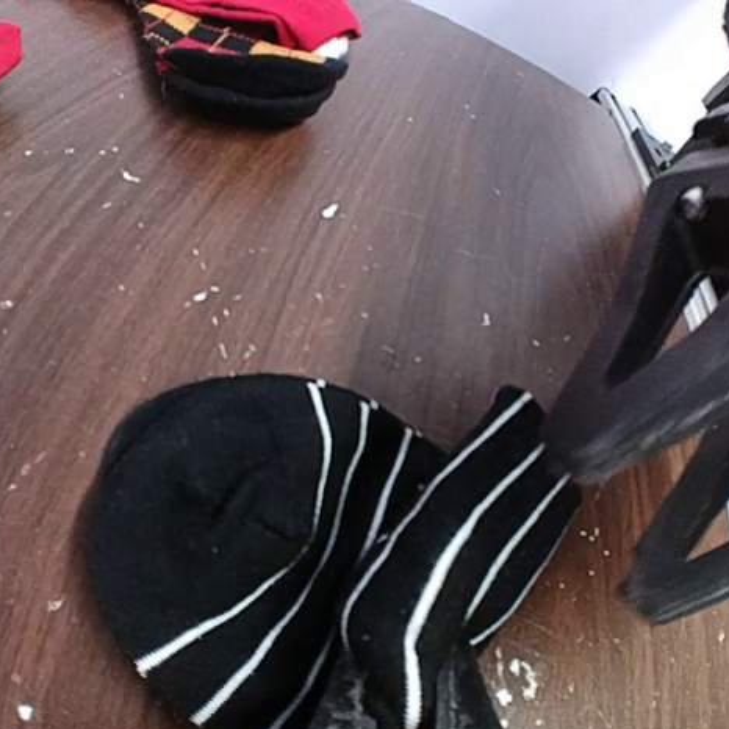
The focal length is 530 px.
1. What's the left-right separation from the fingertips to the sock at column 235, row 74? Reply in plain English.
Estimate: 0.061 m left.
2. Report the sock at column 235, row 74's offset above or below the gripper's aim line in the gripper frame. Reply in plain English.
Approximately 0.121 m up.
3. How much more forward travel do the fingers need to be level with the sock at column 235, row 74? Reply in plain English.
0.123 m along the approach axis.
